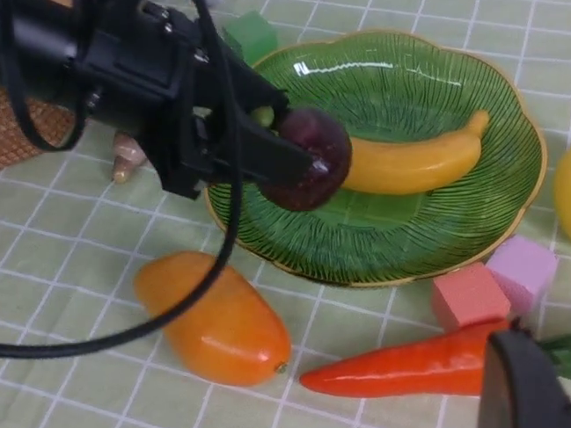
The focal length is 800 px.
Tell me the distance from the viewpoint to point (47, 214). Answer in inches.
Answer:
24.5 in
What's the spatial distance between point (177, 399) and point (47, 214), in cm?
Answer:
19.8 cm
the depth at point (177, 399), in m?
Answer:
0.518 m
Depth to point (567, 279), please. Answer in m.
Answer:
0.546 m
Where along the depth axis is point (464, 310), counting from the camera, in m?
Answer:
0.498 m
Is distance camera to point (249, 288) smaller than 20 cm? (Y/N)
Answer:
N
